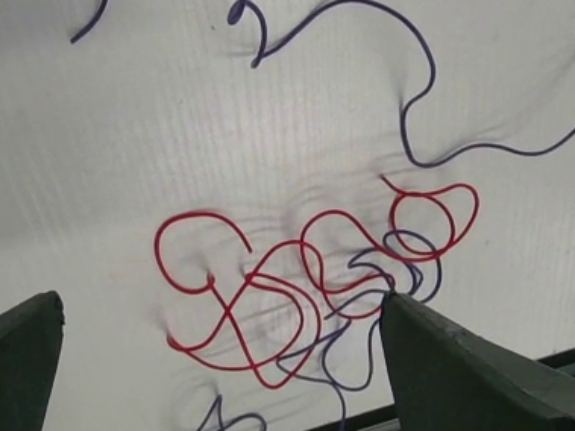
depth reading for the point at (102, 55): 21.8 cm
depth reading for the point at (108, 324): 27.3 cm
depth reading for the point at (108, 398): 29.3 cm
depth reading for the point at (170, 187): 25.1 cm
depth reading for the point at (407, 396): 13.1 cm
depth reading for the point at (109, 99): 22.6 cm
